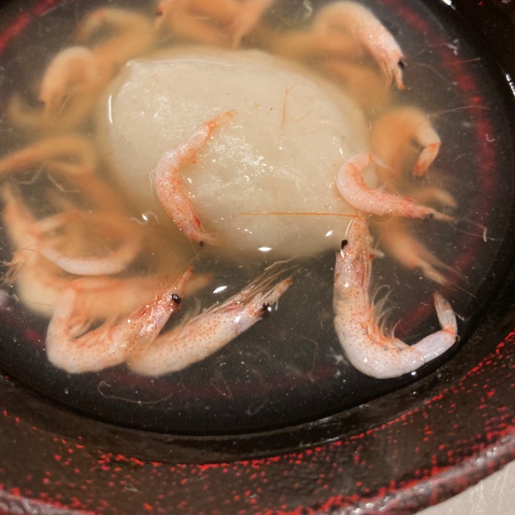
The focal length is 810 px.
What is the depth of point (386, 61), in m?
0.189
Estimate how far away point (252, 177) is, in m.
0.170
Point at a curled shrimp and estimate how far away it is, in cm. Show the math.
Location: (209, 327)
Endpoints: (132, 370), (292, 281)
Size in pixels = sqrt((292 - 132)**2 + (370 - 281)**2) = 183 px
Actual size ~ 3.5 cm
Distance from the camera = focal length * actual size / size in pixels = 810 * 3.5 / 183 = 15.5 cm
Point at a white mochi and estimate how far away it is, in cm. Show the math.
Location: (244, 150)
Endpoints: (108, 91), (351, 210)
Size in pixels = sqrt((351 - 108)**2 + (210 - 91)**2) = 271 px
Actual size ~ 5.8 cm
Distance from the camera = focal length * actual size / size in pixels = 810 * 5.8 / 271 = 17.3 cm
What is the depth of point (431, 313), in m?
0.157
